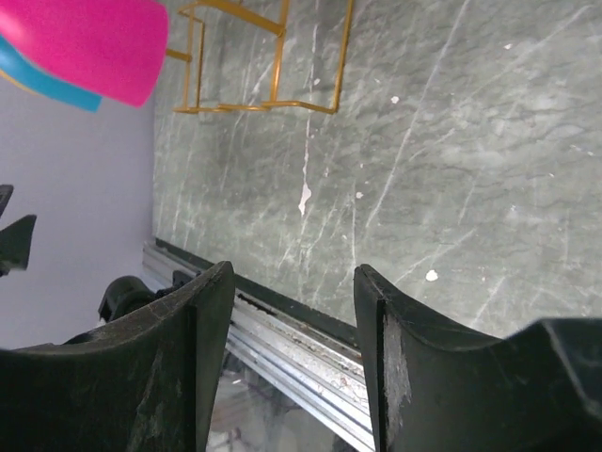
hey which is further back, the point at (364,138) or the point at (229,304)
Tell me briefly.
The point at (364,138).
hey which is further back, the point at (172,321) or the point at (422,402)
Tell me briefly.
The point at (172,321).
hey which is further back, the point at (332,82) or the point at (407,287)
Tell me briefly.
The point at (332,82).
How far does the camera sit from the point at (375,18) (cm)? Tell me briefly.
Somewhere near 34.8 cm.
